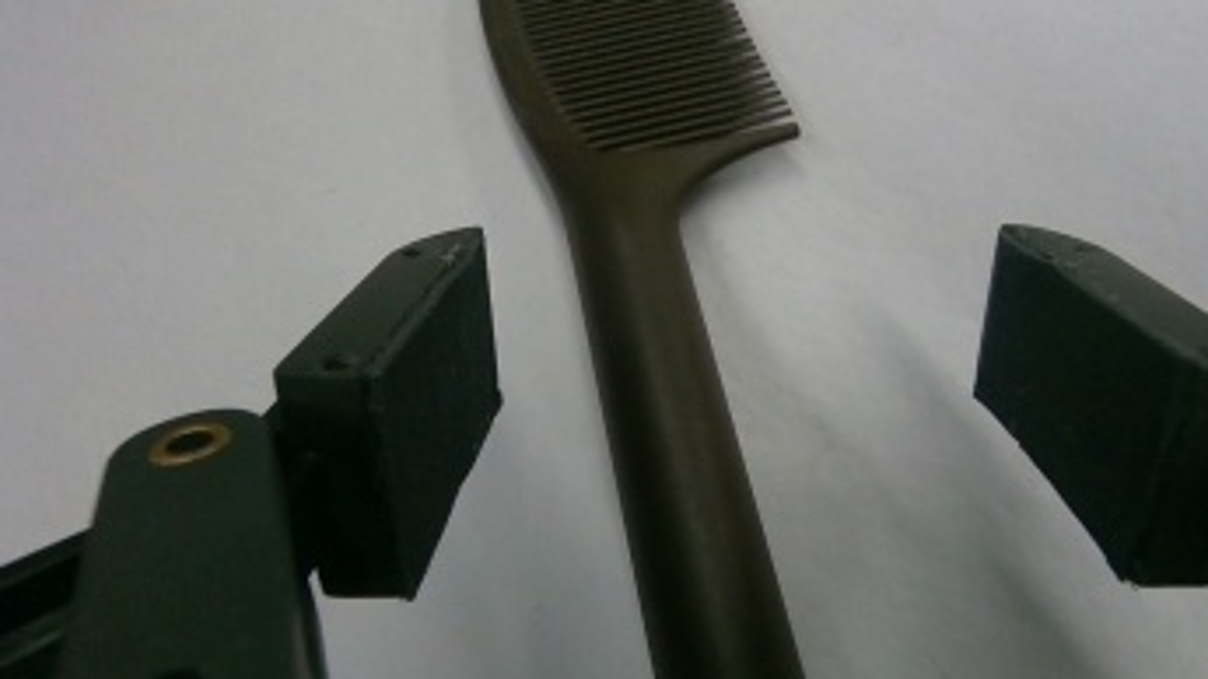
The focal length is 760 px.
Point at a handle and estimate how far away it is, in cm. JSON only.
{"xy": [726, 656], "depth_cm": 9.6}
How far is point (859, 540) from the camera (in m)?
0.107
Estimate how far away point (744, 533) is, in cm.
10.5
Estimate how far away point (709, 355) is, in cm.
11.9
